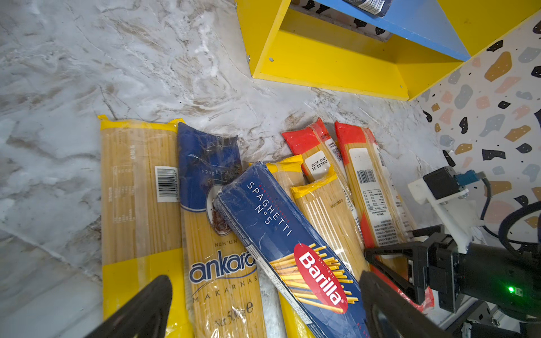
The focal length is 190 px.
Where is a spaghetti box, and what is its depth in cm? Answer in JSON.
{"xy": [293, 249], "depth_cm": 20.3}
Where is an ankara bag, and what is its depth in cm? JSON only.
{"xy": [216, 205], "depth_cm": 20.6}
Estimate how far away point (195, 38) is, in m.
0.320
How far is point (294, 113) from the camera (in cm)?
35.7
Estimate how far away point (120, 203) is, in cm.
18.4
